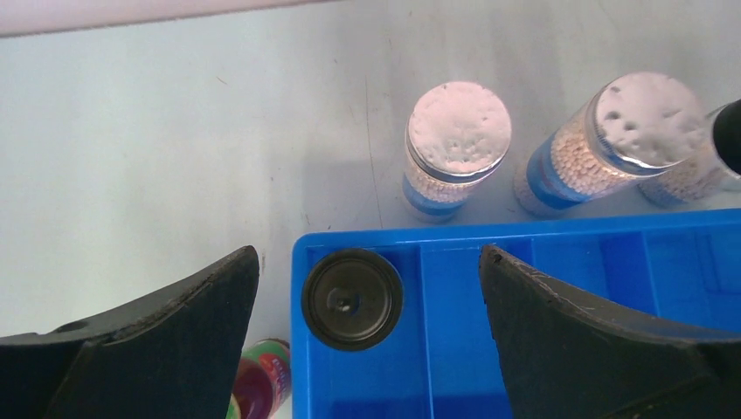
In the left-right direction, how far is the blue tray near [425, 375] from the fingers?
4.2 cm to the right.

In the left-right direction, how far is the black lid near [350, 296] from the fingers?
1.1 cm to the left.

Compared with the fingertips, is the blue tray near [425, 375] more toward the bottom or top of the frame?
Bottom.

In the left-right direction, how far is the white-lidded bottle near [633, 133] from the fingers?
14.2 cm to the right.

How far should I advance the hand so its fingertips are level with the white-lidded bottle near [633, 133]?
7.7 cm.

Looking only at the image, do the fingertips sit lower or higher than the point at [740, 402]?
Higher.

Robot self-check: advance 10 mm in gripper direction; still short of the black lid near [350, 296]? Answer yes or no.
Yes.

